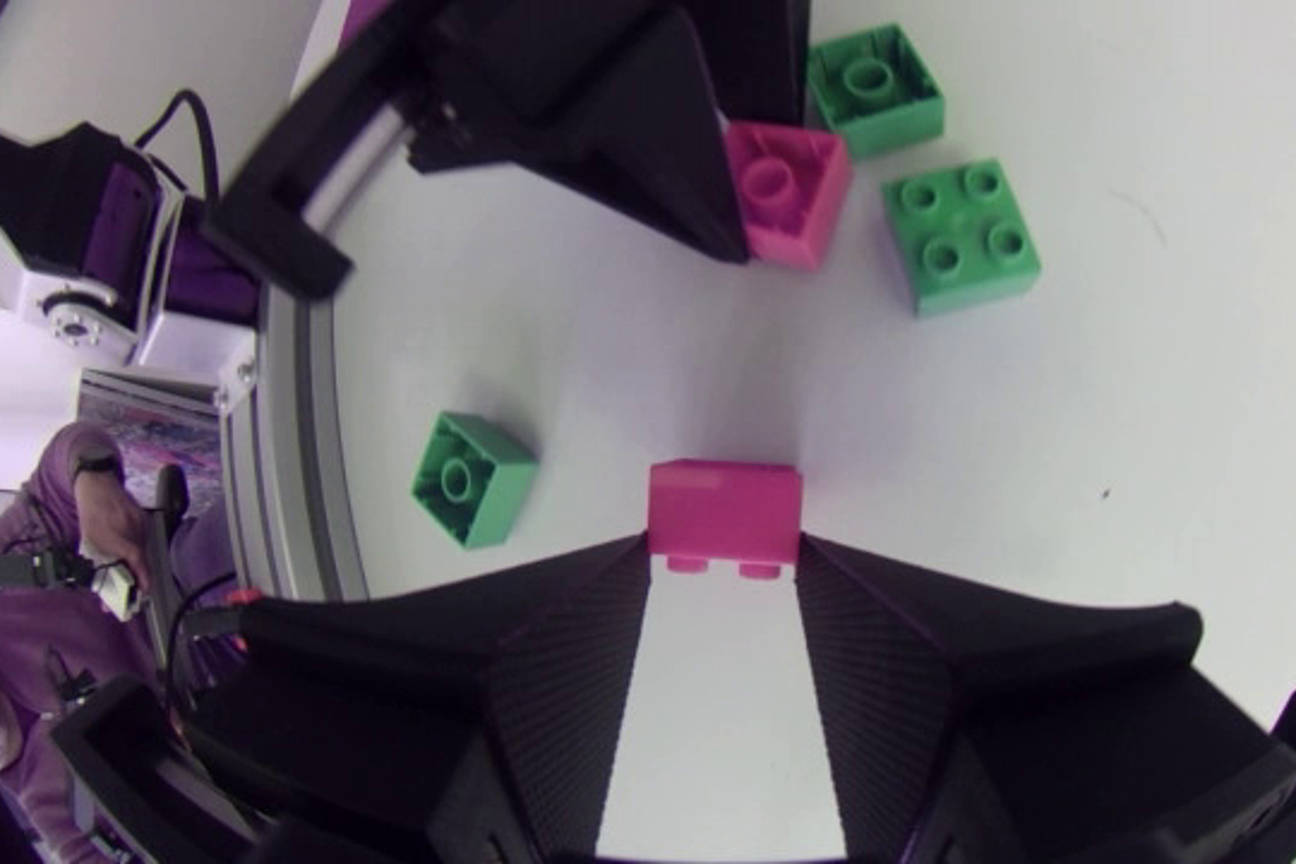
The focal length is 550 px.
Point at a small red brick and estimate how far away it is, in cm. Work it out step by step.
Position in the image: (723, 502)
Opposite edges: (649, 514), (800, 523)
Span in the image = sqrt((800 - 649)^2 + (523 - 514)^2) = 151 px
Real span: about 3.0 cm
Depth = focal length * real span / span in the image = 550 * 3.0 / 151 = 10.9 cm
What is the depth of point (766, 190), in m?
0.128
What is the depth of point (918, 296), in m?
0.117
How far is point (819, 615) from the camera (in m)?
0.092
